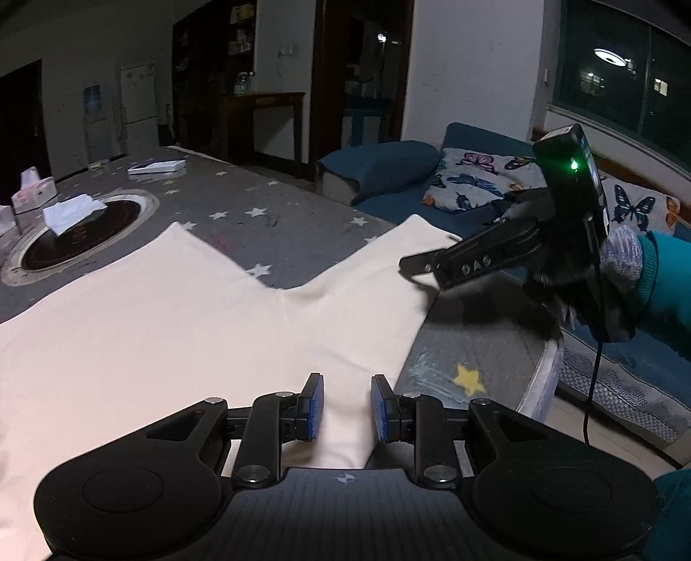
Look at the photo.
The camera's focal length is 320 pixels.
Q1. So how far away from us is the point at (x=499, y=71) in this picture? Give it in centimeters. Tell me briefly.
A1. The point at (x=499, y=71) has a depth from the camera of 122.4 centimeters.

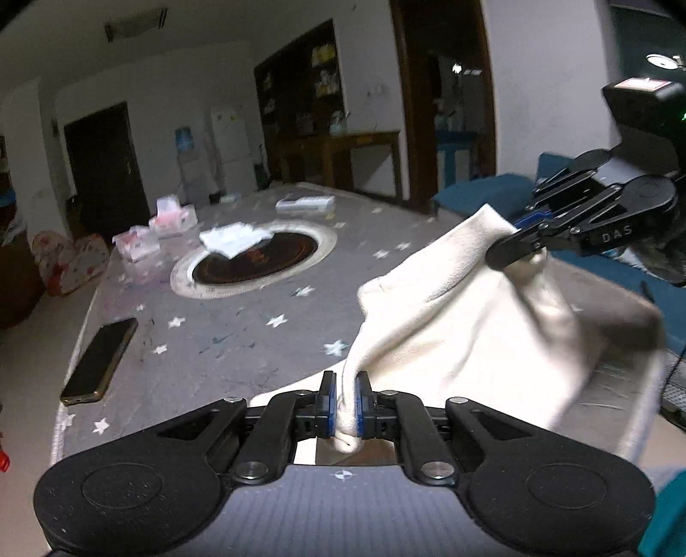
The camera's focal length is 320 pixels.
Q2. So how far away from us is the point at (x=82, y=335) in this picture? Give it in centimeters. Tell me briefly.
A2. The point at (x=82, y=335) has a depth from the camera of 39.4 centimeters.

